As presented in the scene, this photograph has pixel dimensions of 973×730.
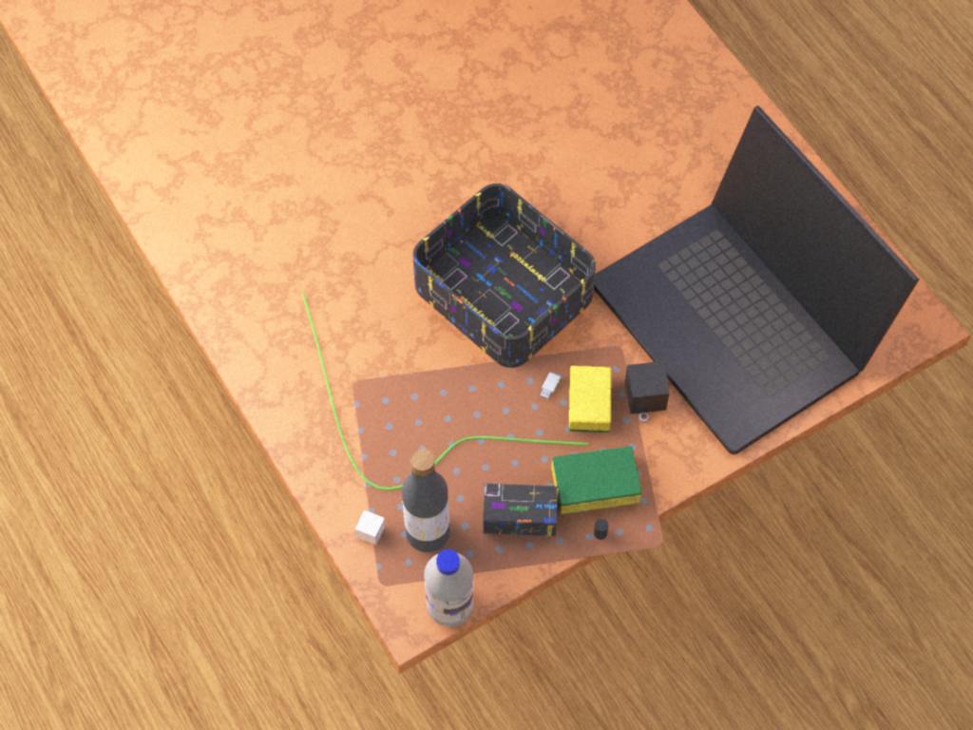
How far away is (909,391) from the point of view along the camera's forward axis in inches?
133.49

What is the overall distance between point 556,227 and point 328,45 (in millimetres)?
534

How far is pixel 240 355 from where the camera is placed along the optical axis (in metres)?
2.650

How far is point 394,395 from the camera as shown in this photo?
8.591 ft

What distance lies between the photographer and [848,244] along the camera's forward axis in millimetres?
2539

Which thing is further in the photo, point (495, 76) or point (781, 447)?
point (495, 76)

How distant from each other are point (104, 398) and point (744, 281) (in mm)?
1293

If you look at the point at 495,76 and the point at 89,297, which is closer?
the point at 495,76

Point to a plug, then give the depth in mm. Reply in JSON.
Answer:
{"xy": [549, 385], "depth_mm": 2617}

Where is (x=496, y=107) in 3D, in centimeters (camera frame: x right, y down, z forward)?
(1.5, -39.7, 285.6)

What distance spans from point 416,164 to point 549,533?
25.16 inches

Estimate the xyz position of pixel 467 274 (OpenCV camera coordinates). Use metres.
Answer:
(-0.029, -0.133, 2.710)

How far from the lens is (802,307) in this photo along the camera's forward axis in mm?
2673

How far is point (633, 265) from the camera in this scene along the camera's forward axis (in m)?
2.707

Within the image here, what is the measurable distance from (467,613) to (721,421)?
18.01 inches

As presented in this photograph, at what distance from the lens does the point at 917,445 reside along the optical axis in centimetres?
333.9

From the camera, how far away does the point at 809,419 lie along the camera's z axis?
2601 millimetres

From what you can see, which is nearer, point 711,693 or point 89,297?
point 711,693

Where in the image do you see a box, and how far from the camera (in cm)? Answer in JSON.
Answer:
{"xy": [520, 509], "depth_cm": 248.7}
